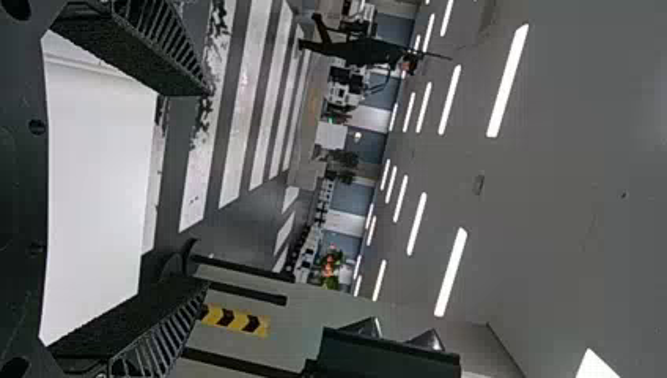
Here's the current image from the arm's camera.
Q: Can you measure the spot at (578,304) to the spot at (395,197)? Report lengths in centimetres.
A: 751.2 centimetres or so.
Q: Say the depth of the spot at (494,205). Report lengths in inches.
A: Maybe 140.3 inches.
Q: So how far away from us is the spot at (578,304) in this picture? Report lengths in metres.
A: About 2.109 metres.
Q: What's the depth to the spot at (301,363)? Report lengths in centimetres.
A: Somewhere near 248.0 centimetres.
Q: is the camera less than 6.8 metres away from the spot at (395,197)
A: No
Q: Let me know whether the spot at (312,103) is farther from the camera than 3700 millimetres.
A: Yes
